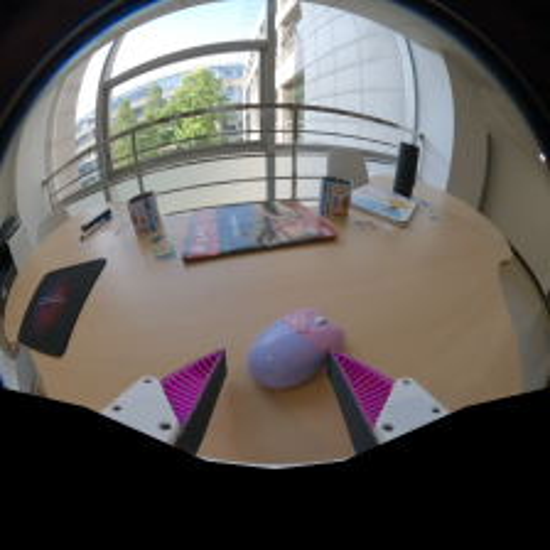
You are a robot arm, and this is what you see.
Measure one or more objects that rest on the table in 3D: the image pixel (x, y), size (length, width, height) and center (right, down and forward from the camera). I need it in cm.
1. purple computer mouse: [293, 347]; [8.6, 5.5, 4.1]; [1.9, 7.3, 19.0] cm

